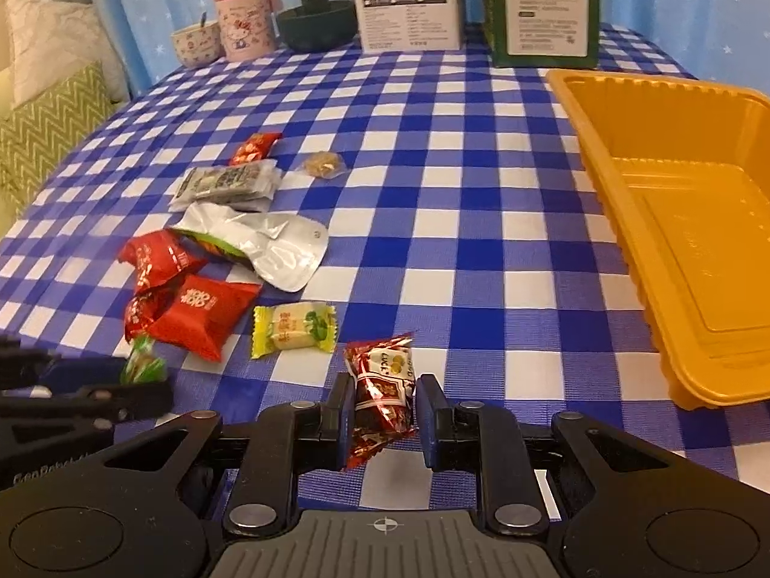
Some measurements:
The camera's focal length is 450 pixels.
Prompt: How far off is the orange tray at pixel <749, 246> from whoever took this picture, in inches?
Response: 9.2

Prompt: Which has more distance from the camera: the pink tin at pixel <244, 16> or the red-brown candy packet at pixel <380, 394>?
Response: pink tin

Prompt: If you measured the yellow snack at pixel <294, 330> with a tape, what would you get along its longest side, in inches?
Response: 1.8

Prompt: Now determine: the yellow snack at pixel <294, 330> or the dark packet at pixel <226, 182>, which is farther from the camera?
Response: dark packet

